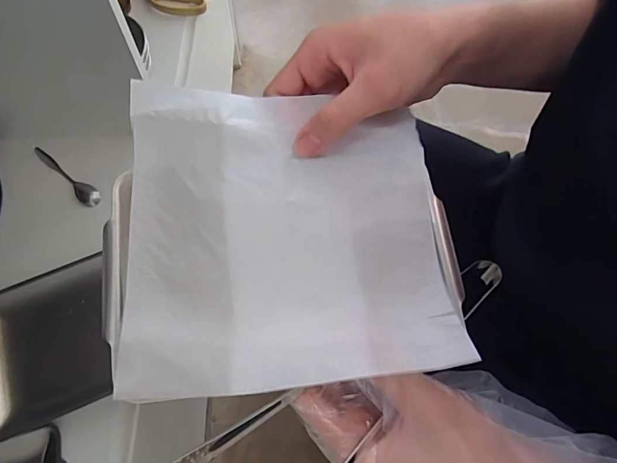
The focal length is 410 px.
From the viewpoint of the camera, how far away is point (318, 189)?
267 mm

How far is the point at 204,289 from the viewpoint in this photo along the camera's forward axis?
24.1cm

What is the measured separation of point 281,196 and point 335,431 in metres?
0.14

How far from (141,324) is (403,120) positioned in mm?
218

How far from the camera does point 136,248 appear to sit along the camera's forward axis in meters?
0.24

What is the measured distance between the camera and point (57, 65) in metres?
0.44

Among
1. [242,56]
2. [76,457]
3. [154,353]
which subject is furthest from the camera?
[242,56]

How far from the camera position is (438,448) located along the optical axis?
8.99 inches

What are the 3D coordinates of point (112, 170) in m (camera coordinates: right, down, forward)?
(-0.230, -0.071, 0.462)

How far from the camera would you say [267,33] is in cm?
110.7

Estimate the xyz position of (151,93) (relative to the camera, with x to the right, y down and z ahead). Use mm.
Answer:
(-101, -88, 253)

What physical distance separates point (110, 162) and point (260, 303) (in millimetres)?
327

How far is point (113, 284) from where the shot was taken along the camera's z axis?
23.1 centimetres

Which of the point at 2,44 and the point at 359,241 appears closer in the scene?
the point at 359,241

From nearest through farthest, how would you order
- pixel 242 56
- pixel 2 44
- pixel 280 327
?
pixel 280 327 → pixel 2 44 → pixel 242 56

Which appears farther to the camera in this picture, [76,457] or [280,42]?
[280,42]

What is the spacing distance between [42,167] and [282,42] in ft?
2.61

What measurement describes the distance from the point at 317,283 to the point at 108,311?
124 mm

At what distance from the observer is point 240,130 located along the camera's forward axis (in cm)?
26.4

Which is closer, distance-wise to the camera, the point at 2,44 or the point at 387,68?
the point at 387,68

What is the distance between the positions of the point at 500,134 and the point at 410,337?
83.5cm

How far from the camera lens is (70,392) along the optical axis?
0.34 m

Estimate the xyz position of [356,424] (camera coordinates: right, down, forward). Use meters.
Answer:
(0.028, 0.114, 0.244)
